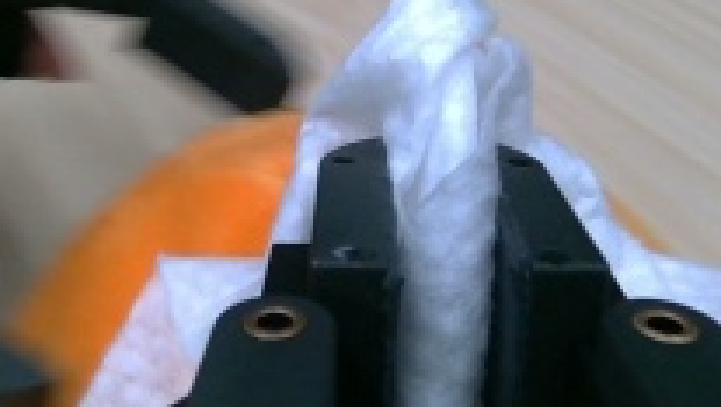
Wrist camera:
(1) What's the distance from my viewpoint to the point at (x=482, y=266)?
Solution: Depth: 85 millimetres.
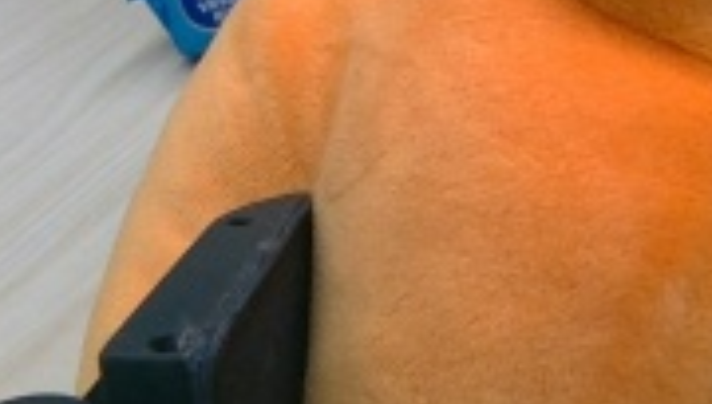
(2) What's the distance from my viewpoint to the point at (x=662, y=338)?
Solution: Depth: 73 millimetres.
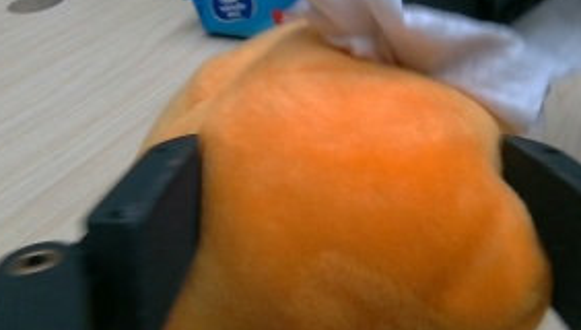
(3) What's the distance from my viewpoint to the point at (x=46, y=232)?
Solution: Depth: 218 millimetres.
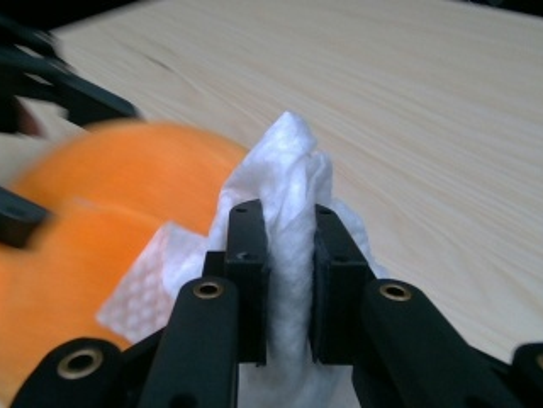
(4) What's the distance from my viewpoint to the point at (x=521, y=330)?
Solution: Depth: 176 millimetres.
